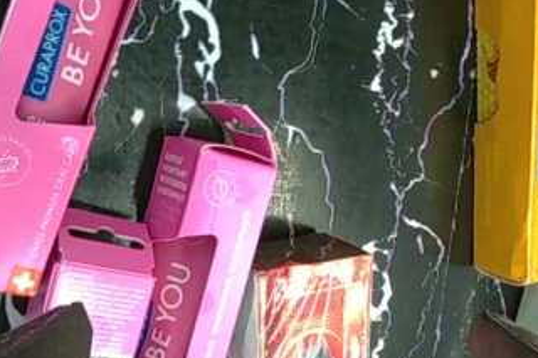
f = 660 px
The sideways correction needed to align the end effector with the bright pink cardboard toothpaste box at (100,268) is 2.6 in left.
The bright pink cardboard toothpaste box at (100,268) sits 9.1 in from the camera.
